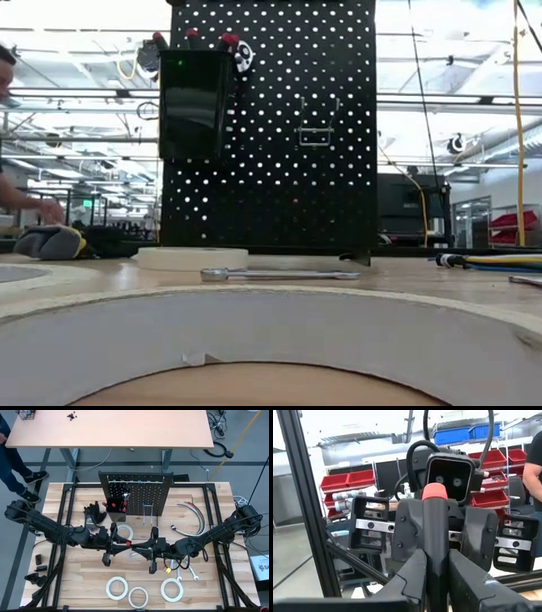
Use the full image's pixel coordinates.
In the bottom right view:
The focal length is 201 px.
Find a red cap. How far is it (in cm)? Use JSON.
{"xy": [435, 492], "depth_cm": 10.9}
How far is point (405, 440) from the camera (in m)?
4.74
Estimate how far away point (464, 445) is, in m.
3.42
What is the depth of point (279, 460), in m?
4.48
